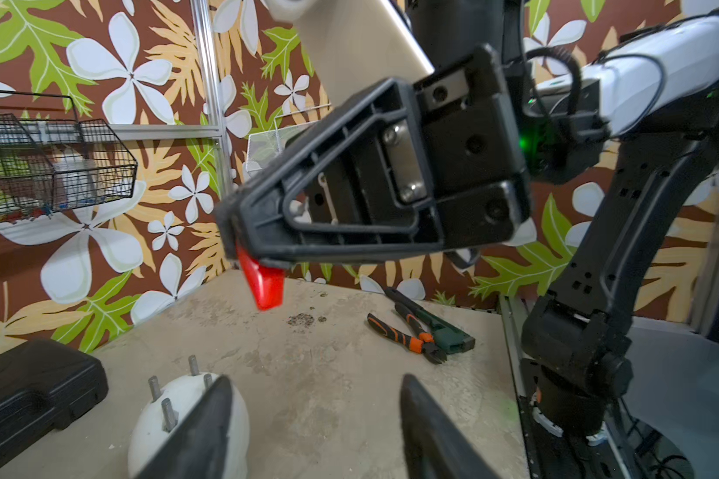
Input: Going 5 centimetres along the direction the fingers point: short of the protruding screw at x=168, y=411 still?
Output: yes
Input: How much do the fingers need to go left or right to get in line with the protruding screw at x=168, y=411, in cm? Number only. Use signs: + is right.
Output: -13.9
